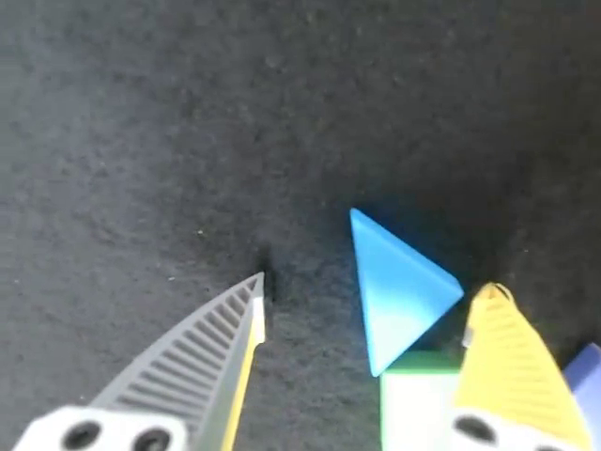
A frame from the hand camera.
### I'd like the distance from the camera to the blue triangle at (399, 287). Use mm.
96 mm

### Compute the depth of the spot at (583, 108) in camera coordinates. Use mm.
83 mm

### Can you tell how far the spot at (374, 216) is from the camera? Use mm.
95 mm

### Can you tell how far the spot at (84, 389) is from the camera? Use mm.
116 mm

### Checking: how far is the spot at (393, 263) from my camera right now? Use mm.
94 mm

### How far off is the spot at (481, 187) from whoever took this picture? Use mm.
92 mm

